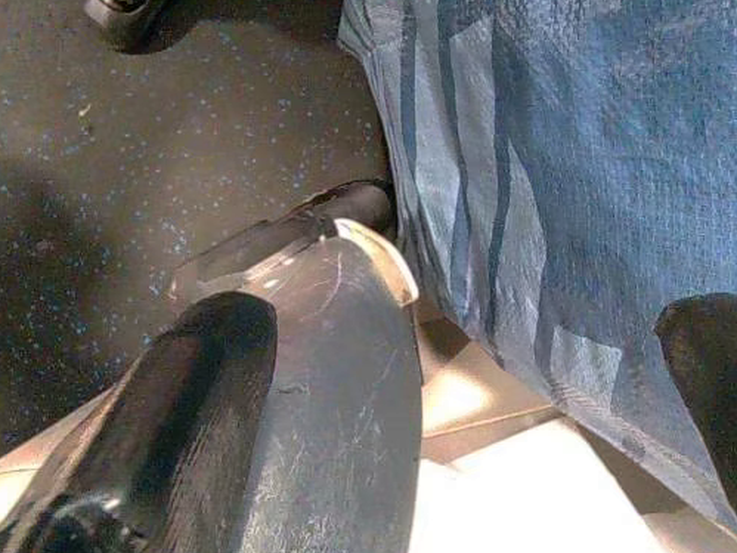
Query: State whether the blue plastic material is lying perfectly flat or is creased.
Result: Creased
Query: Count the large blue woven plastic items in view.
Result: Just one
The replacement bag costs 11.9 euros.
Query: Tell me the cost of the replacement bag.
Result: The replacement bag costs 11.9 euros.
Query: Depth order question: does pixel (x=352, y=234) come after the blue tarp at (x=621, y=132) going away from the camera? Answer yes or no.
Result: yes
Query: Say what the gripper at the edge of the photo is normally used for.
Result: Grasping and holding objects
